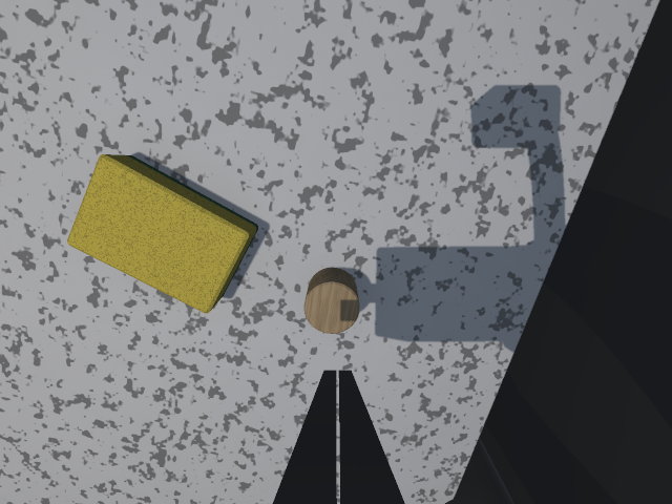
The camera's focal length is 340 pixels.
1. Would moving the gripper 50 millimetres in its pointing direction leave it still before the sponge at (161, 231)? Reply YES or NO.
YES
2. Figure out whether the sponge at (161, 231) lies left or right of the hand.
Left
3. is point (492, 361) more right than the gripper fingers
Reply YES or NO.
YES
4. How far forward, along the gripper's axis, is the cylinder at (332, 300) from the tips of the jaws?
8.4 centimetres
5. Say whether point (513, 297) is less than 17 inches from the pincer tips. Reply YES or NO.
YES
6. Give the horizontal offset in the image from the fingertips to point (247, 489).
8.1 centimetres to the left
